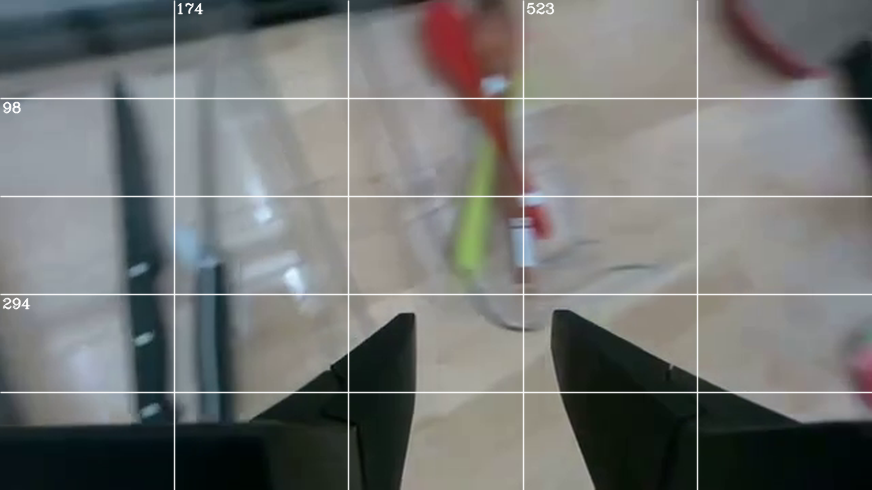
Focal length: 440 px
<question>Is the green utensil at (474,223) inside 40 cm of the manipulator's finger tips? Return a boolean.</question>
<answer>true</answer>
